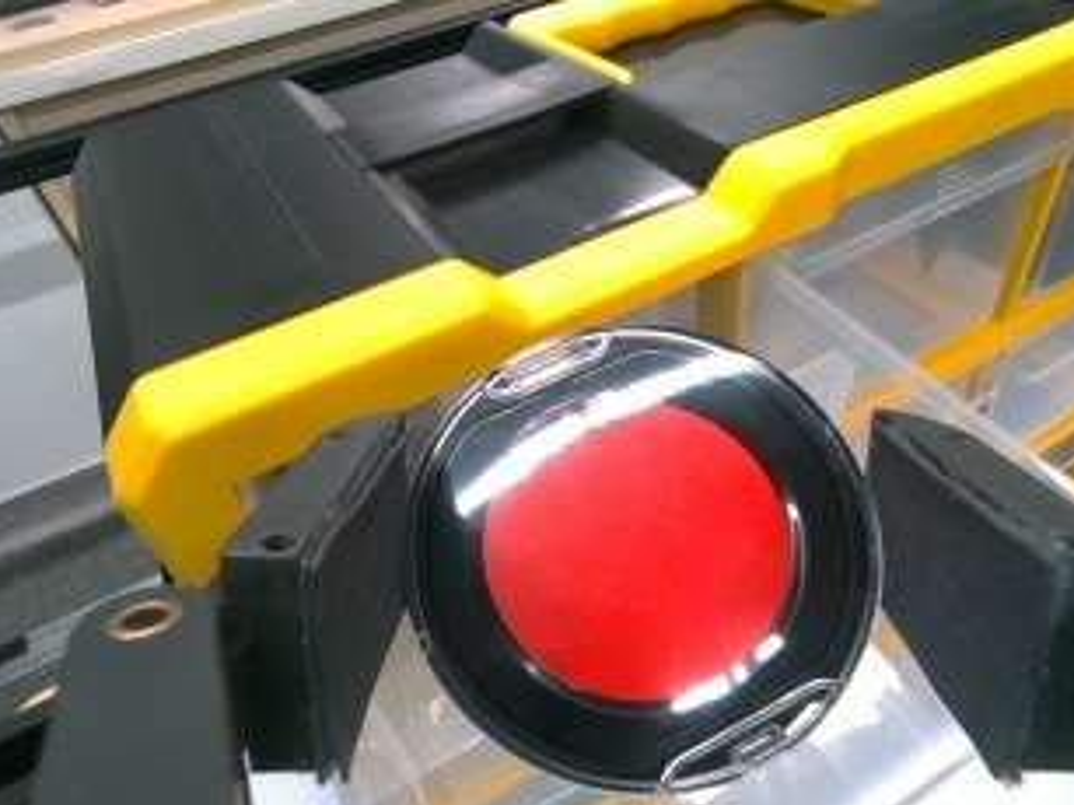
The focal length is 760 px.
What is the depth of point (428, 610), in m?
0.079
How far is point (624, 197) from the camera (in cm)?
17.1
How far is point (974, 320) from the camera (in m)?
0.261
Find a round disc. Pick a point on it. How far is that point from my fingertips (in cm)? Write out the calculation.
Where the fingertips would meet: at (626, 470), depth: about 11.4 cm
Round disc: at (641, 558), depth: about 8.2 cm
Forward = object depth - fingertip depth = 8.2 - 11.4 = -3.2 cm
Right of the fingertips: about -0.1 cm
Down from the fingertips: about 0.7 cm
Total distance = sqrt(forward^2 + right^2 + down^2) = sqrt((-3.2)^2 + (-0.1)^2 + 0.7^2) = 3.3 cm
